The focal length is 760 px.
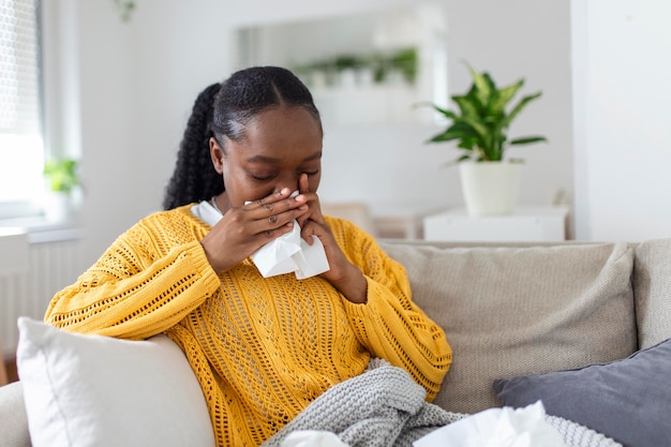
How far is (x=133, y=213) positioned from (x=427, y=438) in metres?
3.66

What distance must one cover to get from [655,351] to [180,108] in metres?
3.59

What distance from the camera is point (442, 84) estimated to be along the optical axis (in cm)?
396

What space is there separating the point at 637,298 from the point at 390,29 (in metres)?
2.80

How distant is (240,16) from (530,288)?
323 cm

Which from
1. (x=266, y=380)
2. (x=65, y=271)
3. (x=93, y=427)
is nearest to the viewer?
(x=93, y=427)

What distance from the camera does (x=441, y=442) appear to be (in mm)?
1068

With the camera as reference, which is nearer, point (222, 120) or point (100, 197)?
point (222, 120)

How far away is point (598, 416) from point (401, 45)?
10.0ft

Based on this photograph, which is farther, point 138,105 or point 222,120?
point 138,105

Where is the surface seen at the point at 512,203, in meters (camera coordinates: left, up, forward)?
(-0.56, 0.06, 2.40)

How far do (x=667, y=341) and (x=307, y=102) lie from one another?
0.78m

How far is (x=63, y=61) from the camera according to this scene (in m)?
4.03

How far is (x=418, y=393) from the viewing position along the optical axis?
127 centimetres

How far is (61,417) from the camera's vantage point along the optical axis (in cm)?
102

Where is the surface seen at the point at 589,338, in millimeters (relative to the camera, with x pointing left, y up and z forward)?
(-495, -224, 1477)

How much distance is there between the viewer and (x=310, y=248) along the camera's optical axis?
1.37 meters

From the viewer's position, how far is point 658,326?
57.1 inches

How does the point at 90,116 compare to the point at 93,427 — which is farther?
the point at 90,116

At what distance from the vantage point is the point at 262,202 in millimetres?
1307

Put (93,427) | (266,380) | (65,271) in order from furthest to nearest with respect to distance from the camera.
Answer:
1. (65,271)
2. (266,380)
3. (93,427)

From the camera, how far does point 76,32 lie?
400 centimetres

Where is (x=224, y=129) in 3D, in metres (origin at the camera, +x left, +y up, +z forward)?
(0.20, 0.17, 1.38)
